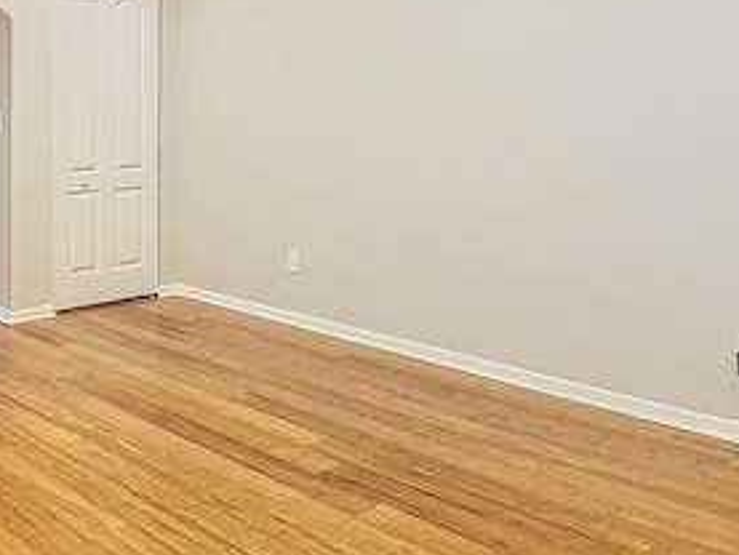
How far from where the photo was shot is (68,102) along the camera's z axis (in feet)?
17.3

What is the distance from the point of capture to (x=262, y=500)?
305cm

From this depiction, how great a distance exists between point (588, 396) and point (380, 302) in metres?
1.25

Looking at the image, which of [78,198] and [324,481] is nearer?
[324,481]

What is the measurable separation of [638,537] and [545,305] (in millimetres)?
1409

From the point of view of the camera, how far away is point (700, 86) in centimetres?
353

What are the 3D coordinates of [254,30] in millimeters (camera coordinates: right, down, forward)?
(-705, -1511, 5231)

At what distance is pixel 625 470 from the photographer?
11.0 feet

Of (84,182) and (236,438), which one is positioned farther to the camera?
(84,182)

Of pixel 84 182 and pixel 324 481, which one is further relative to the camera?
pixel 84 182

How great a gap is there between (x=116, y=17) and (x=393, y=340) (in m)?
2.70

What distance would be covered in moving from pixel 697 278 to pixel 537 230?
0.73m

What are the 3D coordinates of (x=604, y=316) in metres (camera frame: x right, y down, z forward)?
(0.99, 0.14, 3.95)

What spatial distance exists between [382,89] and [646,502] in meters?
2.42

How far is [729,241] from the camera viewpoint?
3555mm

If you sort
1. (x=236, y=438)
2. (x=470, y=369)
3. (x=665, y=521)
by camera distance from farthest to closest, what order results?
(x=470, y=369) > (x=236, y=438) > (x=665, y=521)

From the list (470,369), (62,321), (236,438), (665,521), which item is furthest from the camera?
(62,321)

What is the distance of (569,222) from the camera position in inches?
157

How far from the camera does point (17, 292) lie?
518 cm

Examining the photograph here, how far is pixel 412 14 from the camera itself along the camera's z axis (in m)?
4.42

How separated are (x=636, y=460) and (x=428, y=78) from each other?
6.62 feet

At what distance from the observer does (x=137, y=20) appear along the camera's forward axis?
553cm

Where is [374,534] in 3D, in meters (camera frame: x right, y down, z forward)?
(0.01, 0.75, 2.84)
